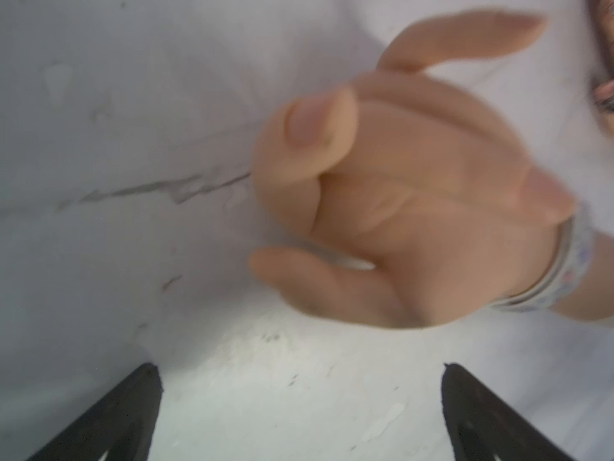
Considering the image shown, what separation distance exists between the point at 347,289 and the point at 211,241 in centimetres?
5.0

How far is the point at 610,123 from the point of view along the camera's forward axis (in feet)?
0.750

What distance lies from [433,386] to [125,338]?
17.3 cm

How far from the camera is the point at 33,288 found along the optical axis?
0.079 m

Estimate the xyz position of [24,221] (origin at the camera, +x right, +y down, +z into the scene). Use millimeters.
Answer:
(-76, -2, 75)

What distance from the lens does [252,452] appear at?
0.124m

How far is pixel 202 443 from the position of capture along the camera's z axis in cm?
11.2

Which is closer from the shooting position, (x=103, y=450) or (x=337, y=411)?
(x=103, y=450)

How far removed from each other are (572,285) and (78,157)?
0.631 feet

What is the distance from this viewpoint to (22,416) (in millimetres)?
83

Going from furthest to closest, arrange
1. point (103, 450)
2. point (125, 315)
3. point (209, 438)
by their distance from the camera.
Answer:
point (209, 438) > point (125, 315) > point (103, 450)

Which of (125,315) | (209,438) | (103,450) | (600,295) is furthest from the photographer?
(600,295)

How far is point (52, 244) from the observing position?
79mm

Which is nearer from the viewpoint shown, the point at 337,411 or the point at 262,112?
the point at 262,112

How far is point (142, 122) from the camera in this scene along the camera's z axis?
0.084 meters

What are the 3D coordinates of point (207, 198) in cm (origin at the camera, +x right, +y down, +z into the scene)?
(-3.4, -1.0, 9.7)

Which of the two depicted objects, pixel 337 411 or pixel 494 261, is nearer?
pixel 494 261

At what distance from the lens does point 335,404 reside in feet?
0.468

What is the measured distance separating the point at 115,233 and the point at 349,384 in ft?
0.399

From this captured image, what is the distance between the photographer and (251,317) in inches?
4.44

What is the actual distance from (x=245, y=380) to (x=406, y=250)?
0.079 m

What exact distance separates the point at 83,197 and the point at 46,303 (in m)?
0.030

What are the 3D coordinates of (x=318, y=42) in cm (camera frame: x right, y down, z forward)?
(0.4, -6.7, 10.5)
